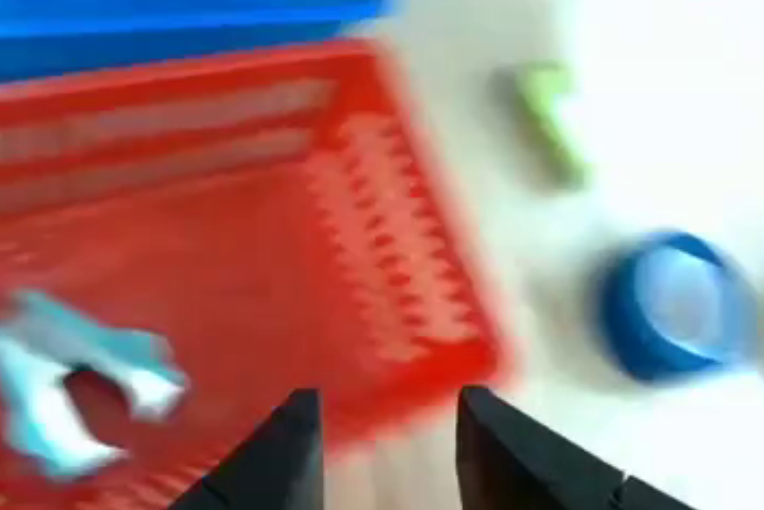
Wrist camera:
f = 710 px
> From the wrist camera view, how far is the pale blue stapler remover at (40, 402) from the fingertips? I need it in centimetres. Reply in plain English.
Estimated at 13.1 centimeters.
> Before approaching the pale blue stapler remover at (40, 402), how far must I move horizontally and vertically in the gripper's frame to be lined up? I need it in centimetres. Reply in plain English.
Move the gripper 9.5 centimeters left and 3.9 centimeters down.
